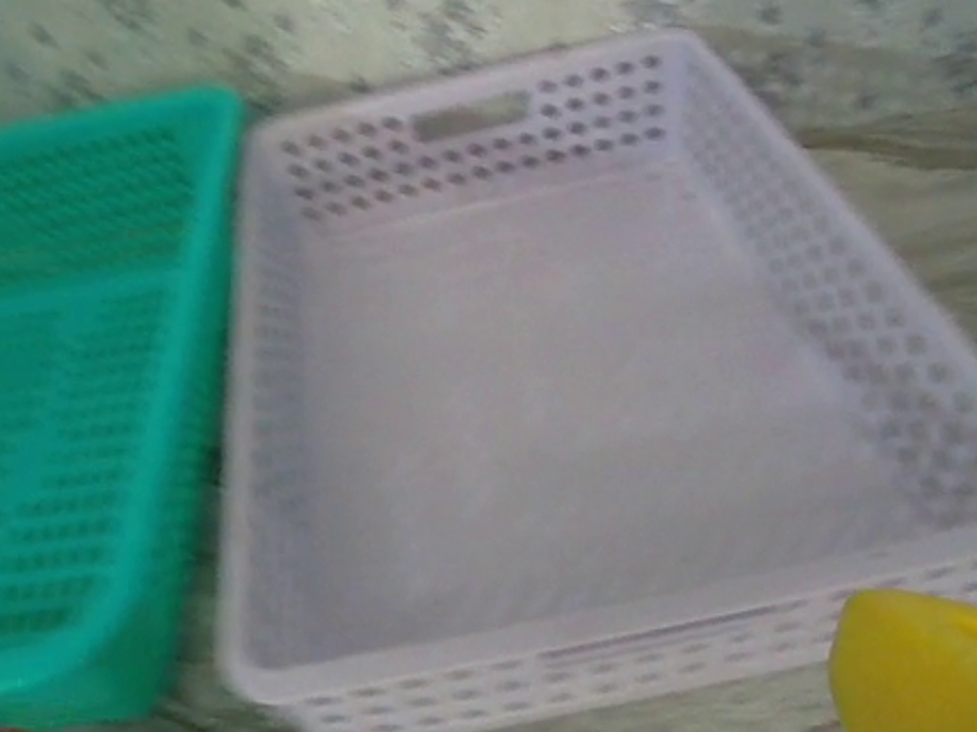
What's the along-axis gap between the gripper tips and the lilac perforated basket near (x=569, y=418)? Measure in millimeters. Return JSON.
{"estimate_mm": 275}
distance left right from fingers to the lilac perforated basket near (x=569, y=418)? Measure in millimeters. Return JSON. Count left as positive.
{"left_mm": -83}
